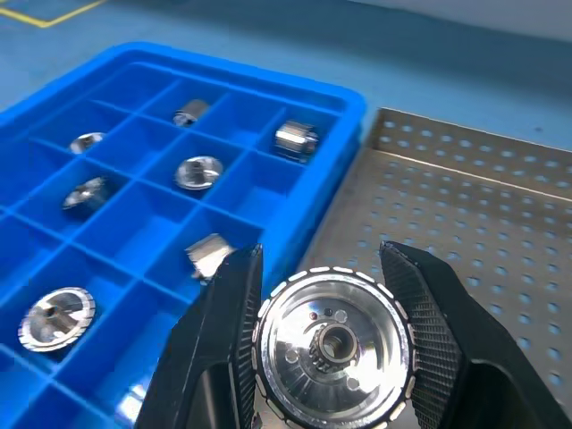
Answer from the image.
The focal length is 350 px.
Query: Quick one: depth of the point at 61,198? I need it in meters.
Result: 0.263
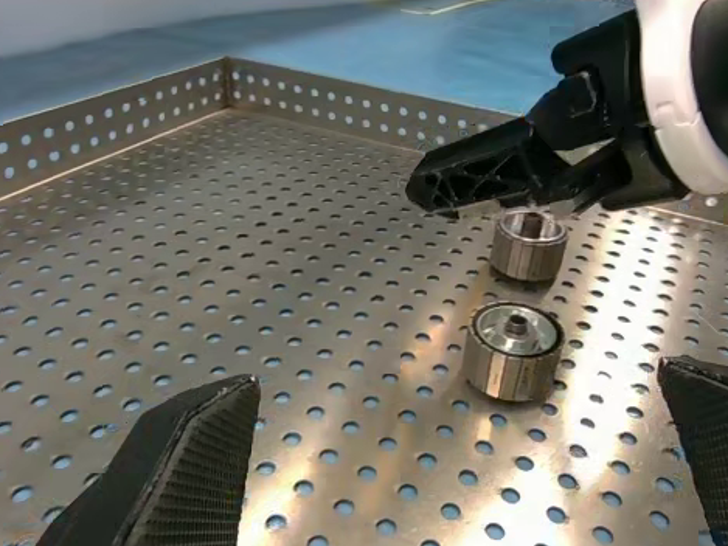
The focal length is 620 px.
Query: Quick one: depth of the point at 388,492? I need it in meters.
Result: 0.220
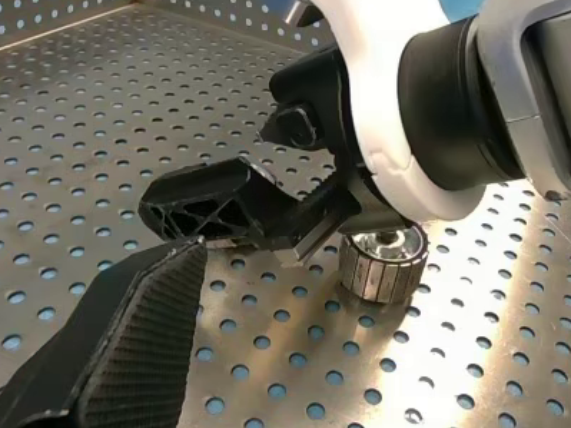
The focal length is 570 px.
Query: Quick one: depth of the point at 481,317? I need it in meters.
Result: 0.258
